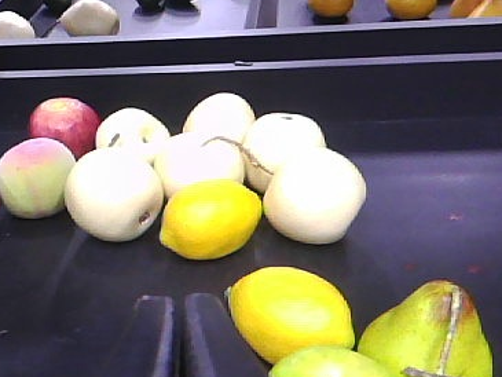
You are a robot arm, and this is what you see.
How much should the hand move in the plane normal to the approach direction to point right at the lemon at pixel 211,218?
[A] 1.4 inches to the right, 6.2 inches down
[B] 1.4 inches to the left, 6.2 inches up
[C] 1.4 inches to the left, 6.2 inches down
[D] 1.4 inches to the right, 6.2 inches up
[A]
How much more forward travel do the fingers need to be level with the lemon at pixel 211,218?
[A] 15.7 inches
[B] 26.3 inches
[A]
